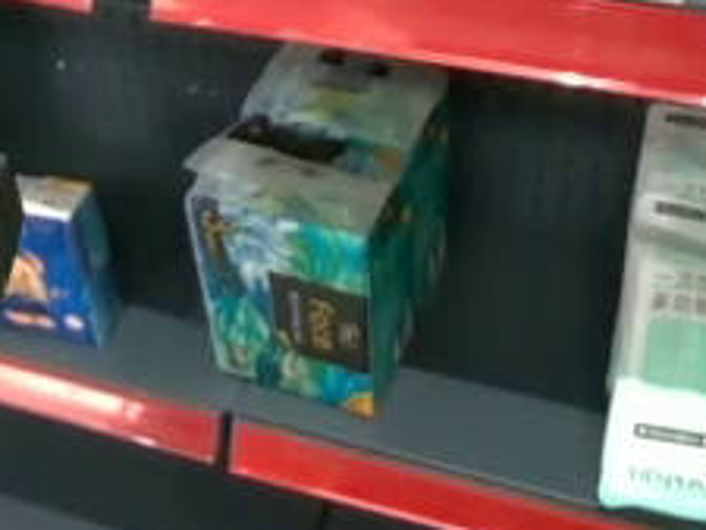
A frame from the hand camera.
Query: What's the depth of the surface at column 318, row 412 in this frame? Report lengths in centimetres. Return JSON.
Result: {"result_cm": 77}
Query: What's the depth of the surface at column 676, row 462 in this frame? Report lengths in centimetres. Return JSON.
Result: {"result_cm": 70}
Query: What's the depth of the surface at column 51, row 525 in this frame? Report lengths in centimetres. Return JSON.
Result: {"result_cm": 109}
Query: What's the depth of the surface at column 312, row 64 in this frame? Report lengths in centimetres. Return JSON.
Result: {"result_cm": 76}
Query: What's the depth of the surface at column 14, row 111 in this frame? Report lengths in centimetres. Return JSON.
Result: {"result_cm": 100}
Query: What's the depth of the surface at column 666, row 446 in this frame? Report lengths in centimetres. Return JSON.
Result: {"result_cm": 70}
